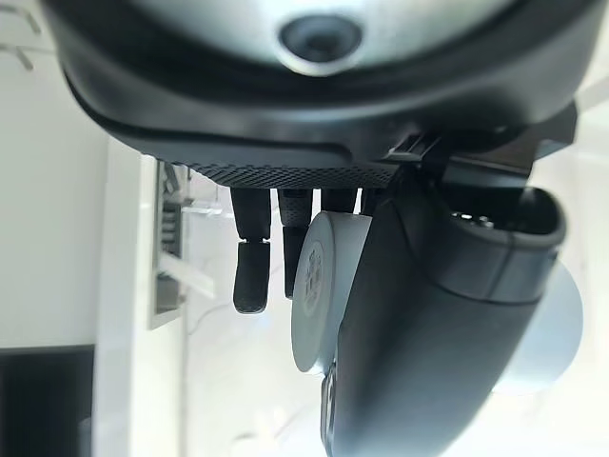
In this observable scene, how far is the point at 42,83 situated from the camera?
1.314 ft

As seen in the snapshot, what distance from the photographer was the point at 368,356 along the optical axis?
74mm

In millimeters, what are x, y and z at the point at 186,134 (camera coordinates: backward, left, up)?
(-60, 28, 22)

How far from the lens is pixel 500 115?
53mm

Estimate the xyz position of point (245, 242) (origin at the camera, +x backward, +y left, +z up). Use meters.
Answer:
(-0.152, 0.038, -0.001)

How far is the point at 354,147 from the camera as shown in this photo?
2.37 inches

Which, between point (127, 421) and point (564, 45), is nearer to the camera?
point (564, 45)

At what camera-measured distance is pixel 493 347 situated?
65mm

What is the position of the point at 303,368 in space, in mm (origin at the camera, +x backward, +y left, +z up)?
(-108, 6, -48)

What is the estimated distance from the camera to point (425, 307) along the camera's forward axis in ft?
0.20

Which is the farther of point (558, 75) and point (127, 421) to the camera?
point (127, 421)

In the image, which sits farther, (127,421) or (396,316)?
(127,421)

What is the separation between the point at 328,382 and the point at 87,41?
0.10 meters

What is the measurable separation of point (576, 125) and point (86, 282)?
476 millimetres

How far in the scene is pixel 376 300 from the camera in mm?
72

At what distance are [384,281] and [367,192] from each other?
2.79 inches

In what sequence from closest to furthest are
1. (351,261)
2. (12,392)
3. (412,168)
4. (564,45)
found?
1. (564,45)
2. (412,168)
3. (351,261)
4. (12,392)

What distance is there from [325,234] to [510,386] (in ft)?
0.27

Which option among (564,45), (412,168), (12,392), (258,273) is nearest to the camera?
(564,45)

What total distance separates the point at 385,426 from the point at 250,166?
0.08 m

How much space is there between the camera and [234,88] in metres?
0.05

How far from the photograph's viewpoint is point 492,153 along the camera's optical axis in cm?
5.6

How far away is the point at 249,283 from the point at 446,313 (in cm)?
10.2
